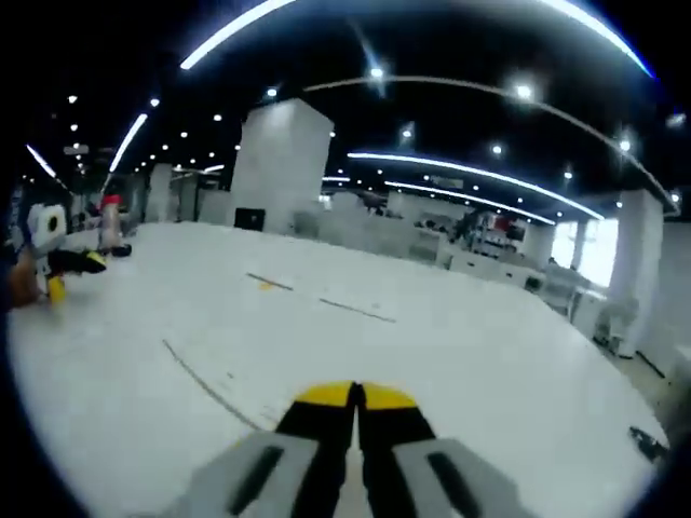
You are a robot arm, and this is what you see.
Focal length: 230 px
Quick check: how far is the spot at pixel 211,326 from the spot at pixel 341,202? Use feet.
roughly 7.7 feet
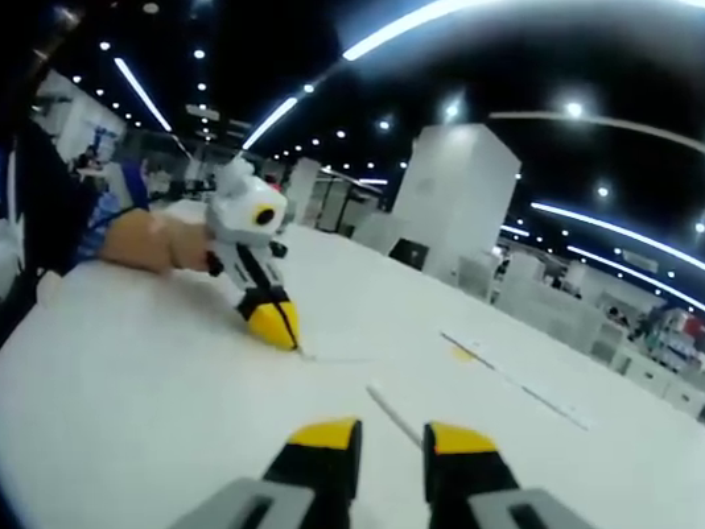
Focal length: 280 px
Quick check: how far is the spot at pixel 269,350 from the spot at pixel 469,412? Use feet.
roughly 0.7 feet
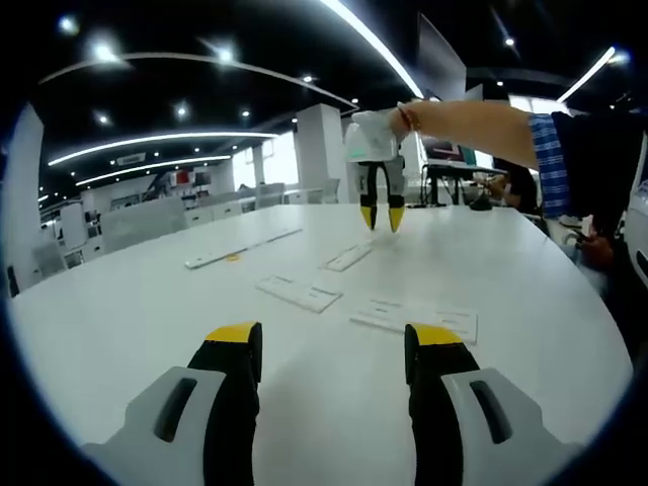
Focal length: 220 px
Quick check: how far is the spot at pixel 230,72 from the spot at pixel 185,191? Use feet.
roughly 12.7 feet
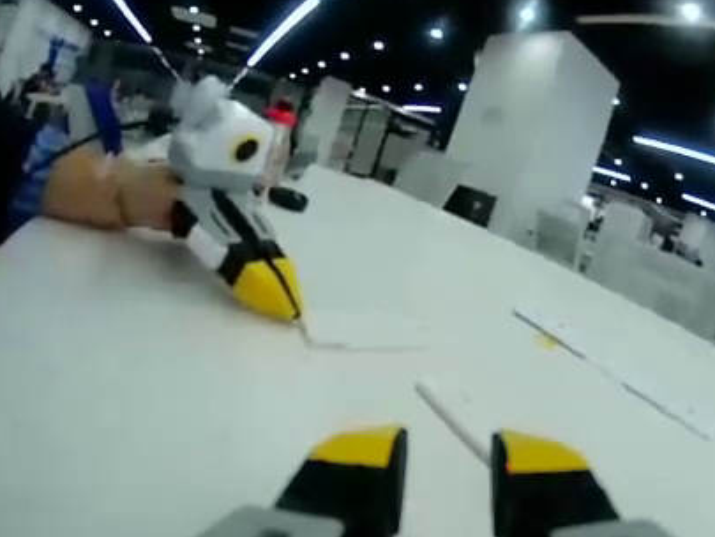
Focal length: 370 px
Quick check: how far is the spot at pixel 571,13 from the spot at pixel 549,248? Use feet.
roughly 7.0 feet
